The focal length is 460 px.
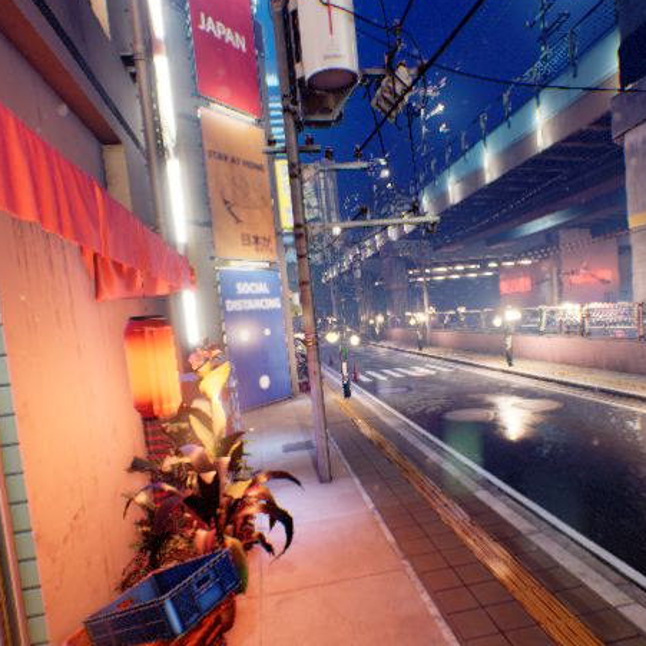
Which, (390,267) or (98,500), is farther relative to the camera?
(390,267)

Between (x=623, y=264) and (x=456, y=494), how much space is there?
178 ft

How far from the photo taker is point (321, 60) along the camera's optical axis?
21.6 feet

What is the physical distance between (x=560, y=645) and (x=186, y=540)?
3.83 m

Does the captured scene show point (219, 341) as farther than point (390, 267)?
No

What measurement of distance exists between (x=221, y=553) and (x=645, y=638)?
11.0ft

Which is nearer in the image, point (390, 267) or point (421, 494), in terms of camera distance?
point (421, 494)

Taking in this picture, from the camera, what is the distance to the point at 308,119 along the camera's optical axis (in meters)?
7.47

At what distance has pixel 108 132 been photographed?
622cm

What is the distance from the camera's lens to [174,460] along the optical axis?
4.46 metres

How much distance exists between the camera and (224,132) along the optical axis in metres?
14.3

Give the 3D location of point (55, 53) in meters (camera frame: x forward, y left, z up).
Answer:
(4.49, 2.47, 2.48)

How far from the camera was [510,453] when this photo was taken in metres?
8.53

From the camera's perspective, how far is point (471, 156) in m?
27.8

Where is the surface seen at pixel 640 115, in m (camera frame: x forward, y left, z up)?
(14.73, -10.23, 6.63)

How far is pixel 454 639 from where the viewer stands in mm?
3589

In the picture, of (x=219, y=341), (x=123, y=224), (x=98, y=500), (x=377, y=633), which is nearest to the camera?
(x=123, y=224)

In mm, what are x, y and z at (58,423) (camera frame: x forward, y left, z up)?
(3552, 2023, -778)

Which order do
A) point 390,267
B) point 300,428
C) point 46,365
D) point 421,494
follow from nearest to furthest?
point 46,365 → point 421,494 → point 300,428 → point 390,267

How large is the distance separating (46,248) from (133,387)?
55.4 inches

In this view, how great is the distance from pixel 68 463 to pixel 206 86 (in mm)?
13086

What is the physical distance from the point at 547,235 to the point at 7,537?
166 feet

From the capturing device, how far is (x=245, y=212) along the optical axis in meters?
14.8
